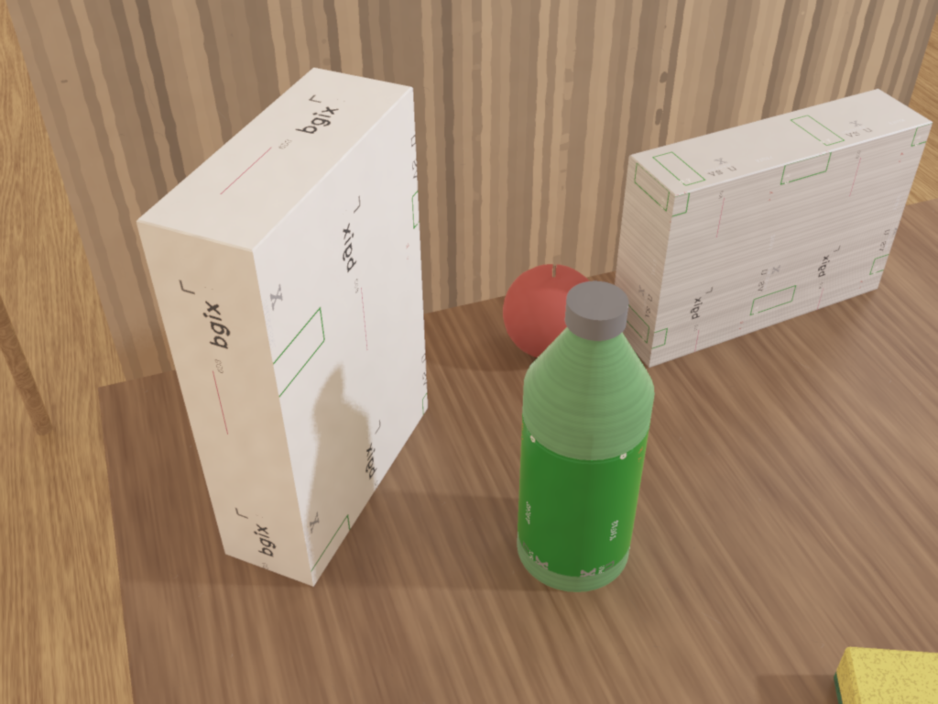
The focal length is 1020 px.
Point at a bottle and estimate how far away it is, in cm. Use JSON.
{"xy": [583, 445], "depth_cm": 51.3}
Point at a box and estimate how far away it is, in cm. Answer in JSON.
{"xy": [298, 313], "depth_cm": 49.1}
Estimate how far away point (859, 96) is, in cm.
73.3
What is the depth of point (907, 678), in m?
0.521
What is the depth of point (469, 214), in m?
1.108
